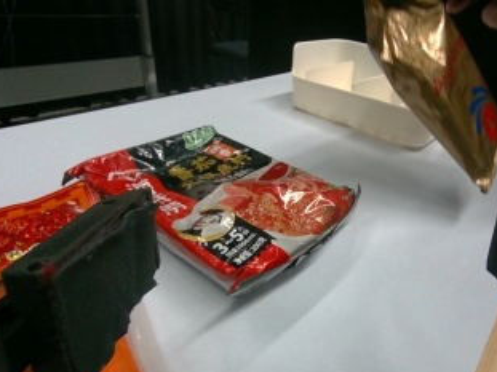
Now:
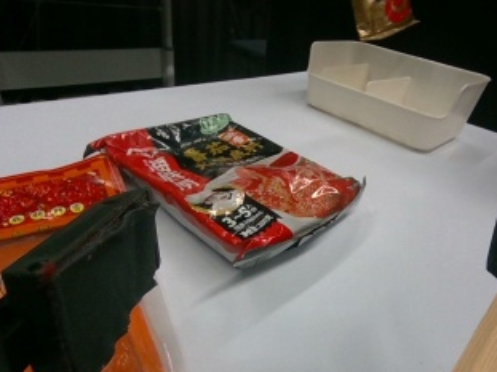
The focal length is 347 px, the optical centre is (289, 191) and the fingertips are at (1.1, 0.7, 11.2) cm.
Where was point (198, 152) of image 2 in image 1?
[184, 169]
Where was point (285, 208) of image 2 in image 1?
[278, 227]
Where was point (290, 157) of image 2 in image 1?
[279, 168]
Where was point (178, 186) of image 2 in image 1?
[165, 210]
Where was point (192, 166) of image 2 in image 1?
[178, 186]
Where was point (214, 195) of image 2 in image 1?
[203, 219]
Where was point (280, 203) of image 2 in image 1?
[273, 222]
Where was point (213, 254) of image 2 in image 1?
[207, 282]
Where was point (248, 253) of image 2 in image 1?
[243, 282]
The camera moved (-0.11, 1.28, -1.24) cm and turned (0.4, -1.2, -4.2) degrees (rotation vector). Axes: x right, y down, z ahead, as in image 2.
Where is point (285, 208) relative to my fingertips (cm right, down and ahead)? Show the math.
Match in image 1: (278, 227)
Lens distortion: small
Without the rotation = (278, 227) rotated by (-0.4, 1.2, 4.2) degrees = (283, 229)
Parallax in y = 229 − 208 = 21 px
Pixels from centre = 229 − 191 = 38 px
Depth = (focal length × move down − pixels from centre × move ahead) / parallax = (347 × 1.28 − 38 × (-1.24)) / 21 = (444.16 − (-47.12)) / 21 = 491.28 / 21 = 23.4 cm
Right of the camera = (x − centre x) × depth / focal length = (285 − 289) × 23.4 / 347 = -0.3 cm
Down from the camera = (y − centre y) × depth / focal length = (208 − 191) × 23.4 / 347 = 1.1 cm
Offset = (right, down, depth) − fingertips = (-0.3, 1.1, 23.4) − (1.1, 0.7, 11.2) = (-1.4, 0.4, 12.2) cm
Is that point where the fingertips would close? no
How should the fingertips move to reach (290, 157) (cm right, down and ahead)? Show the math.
Match in image 1: (279, 168)
Lens distortion: small
Without the rotation = (279, 168) rotated by (-0.4, 1.2, 4.2) degrees = (288, 170)
Parallax in y = 170 − 157 = 13 px
Pixels from centre = 170 − 191 = -21 px
Depth = (focal length × move down − pixels from centre × move ahead) / parallax = (347 × 1.28 − (-21) × (-1.24)) / 13 = (444.16 − 26.04) / 13 = 418.12 / 13 = 32.2 cm
Right of the camera = (x − centre x) × depth / focal length = (290 − 289) × 32.2 / 347 = 0.1 cm
Down from the camera = (y − centre y) × depth / focal length = (157 − 191) × 32.2 / 347 = -3.2 cm
Offset = (right, down, depth) − fingertips = (0.1, -3.2, 32.2) − (1.1, 0.7, 11.2) = (-1.0, -3.9, 21.0) cm
Is that point where the fingertips would close? no
